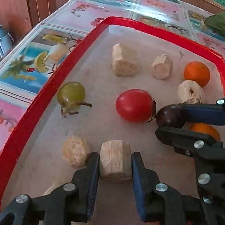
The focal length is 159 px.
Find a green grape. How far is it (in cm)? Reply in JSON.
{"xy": [71, 94], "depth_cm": 13.5}
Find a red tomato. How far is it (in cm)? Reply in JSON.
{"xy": [135, 105], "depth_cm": 13.1}
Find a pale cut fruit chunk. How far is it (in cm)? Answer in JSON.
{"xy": [116, 164], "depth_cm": 10.4}
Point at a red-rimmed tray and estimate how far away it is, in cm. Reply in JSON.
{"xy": [34, 114], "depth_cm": 12.2}
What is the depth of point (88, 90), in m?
0.163
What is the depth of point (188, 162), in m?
0.132
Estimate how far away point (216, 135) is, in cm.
12.2
